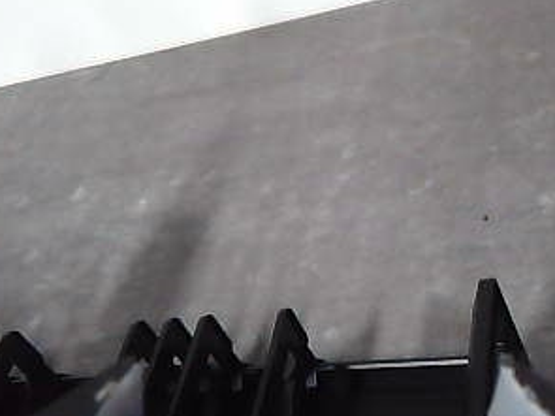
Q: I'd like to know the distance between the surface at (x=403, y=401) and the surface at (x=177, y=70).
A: 47.9 cm.
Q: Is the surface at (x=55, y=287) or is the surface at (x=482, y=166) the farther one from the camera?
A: The surface at (x=55, y=287).
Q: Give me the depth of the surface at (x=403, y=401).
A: 46.4 cm.
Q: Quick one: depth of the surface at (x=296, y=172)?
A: 65.3 cm.
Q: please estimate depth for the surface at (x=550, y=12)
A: 66.0 cm.
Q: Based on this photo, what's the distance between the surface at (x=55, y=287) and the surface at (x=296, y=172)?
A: 21.1 cm.
